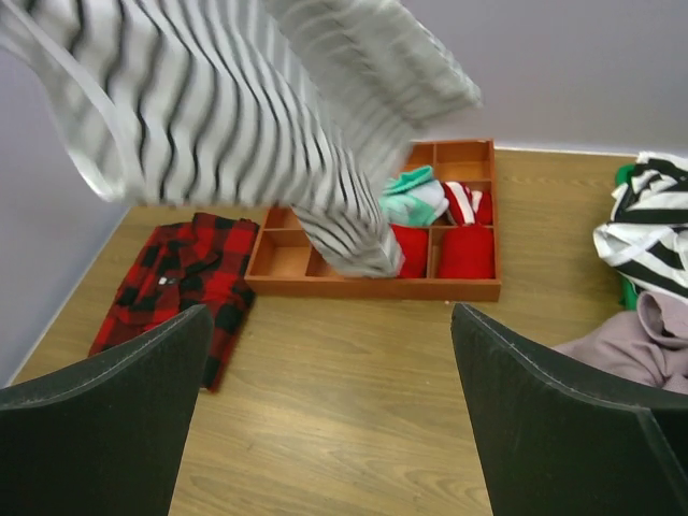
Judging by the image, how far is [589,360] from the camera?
1.450 feet

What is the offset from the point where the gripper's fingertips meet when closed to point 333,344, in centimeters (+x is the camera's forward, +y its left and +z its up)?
(42.1, 1.2, -9.4)

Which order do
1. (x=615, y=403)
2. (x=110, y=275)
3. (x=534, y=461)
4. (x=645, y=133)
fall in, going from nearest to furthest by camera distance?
(x=615, y=403) < (x=534, y=461) < (x=645, y=133) < (x=110, y=275)

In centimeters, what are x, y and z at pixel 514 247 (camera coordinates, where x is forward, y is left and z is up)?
(59.4, -23.6, 1.8)

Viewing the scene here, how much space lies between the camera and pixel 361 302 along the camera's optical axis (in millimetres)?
597

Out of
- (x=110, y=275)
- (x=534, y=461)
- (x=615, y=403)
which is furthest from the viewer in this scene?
(x=110, y=275)

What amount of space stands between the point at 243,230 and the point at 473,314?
574mm

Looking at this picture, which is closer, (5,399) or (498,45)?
(5,399)

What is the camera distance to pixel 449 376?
0.515 m

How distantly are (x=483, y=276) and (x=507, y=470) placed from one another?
45.7 centimetres

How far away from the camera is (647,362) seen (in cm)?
40.2

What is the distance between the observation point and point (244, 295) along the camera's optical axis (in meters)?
0.619

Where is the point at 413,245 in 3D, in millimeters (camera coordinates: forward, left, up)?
(561, -88, 19)

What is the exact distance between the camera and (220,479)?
0.505m

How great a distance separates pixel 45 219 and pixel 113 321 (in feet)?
0.777

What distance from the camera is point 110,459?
86 mm

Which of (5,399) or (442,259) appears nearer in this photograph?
(5,399)

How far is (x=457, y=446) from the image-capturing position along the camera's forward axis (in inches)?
18.58

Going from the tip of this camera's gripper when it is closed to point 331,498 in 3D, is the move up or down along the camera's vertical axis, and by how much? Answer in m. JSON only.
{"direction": "down", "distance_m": 0.247}

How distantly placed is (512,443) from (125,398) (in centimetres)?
8.8

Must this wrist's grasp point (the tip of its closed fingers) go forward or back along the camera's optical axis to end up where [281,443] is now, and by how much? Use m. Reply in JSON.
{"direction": "forward", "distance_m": 0.365}

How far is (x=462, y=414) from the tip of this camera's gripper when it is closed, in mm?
401

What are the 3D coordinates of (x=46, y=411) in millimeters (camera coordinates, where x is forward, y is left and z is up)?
(68, 49, -25)

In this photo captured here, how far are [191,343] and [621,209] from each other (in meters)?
0.544

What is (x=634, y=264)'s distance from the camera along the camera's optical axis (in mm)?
461

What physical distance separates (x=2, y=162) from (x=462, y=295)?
2.326 ft

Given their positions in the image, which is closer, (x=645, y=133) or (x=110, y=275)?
(x=645, y=133)
